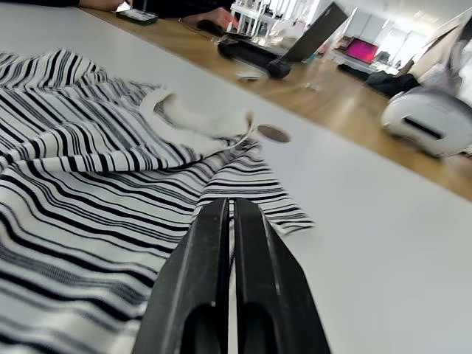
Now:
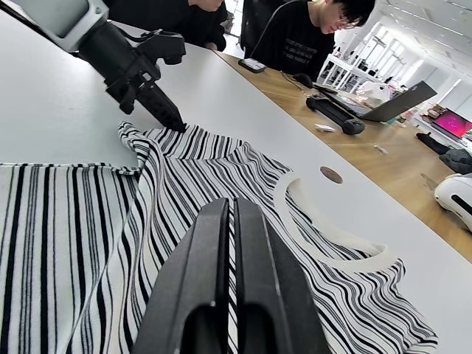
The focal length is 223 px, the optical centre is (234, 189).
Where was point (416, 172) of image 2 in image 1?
[354, 105]
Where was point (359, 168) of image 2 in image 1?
[301, 115]
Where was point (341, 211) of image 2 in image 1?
[304, 183]
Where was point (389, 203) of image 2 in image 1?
[348, 148]
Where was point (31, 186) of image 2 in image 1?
out of view
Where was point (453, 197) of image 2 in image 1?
[402, 120]
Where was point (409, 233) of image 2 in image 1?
[384, 180]
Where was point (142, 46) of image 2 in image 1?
out of view
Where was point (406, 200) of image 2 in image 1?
[361, 139]
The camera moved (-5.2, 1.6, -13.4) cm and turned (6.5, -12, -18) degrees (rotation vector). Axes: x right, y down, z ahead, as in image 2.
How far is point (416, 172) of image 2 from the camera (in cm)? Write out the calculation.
In image 1: (354, 105)
Lens distortion: small
With the camera's turn undone = (354, 105) rotated by (-6.5, 12, 18) degrees = (438, 175)
Shift in x = 438 - 416 = 22 px
Pixels from centre = 438 - 234 = 204 px
Depth = (focal length * move right - pixels from centre * move ahead) / shift = (223 * (-5.2) - 204 * (-13.4)) / 22 = (-1159.6 - (-2733.6)) / 22 = 1574 / 22 = 71.5 cm
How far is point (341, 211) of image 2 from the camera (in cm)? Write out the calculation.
In image 1: (304, 183)
Lens distortion: small
With the camera's turn undone = (304, 183) rotated by (-6.5, 12, 18) degrees = (354, 241)
Shift in y = 241 - 211 = 30 px
Pixels from centre = 241 - 189 = 52 px
Depth = (focal length * move down - pixels from centre * move ahead) / shift = (223 * 1.6 - 52 * (-13.4)) / 30 = (356.8 - (-696.8)) / 30 = 1053.6 / 30 = 35.1 cm
